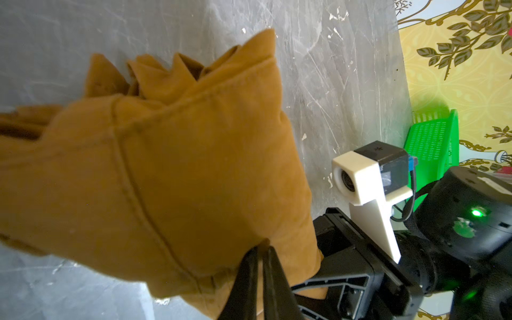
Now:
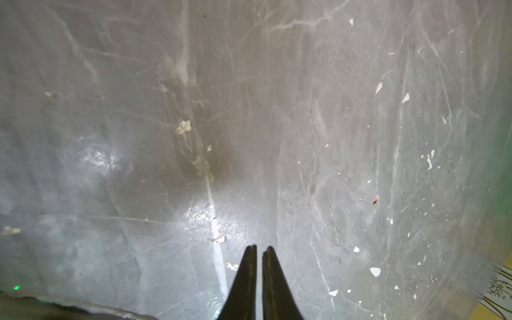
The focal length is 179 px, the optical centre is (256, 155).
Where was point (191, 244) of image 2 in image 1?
[114, 285]
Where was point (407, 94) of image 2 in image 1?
[306, 134]
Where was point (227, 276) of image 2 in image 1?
[157, 312]
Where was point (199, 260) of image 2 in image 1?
[124, 300]
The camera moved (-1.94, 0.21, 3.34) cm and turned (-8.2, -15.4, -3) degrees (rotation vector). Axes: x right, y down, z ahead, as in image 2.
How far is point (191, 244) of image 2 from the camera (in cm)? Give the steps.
In image 1: (114, 285)
Lens distortion: small, but non-square pixels can throw off triangulation
Estimated depth: about 12.6 cm
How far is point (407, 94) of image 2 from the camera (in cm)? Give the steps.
In image 1: (306, 134)
Lens distortion: small
Without the rotation = (306, 134) rotated by (8.2, 15.4, 3) degrees = (368, 107)
Shift in x = 368 - 407 = -39 px
Pixels from centre = 368 - 256 = 112 px
Depth = (focal length * move right - pixels from centre * move ahead) / shift = (179 * (-1.94) - 112 * 3.34) / (-39) = (-347.26 - 374.08) / (-39) = -721.34 / (-39) = 18.5 cm
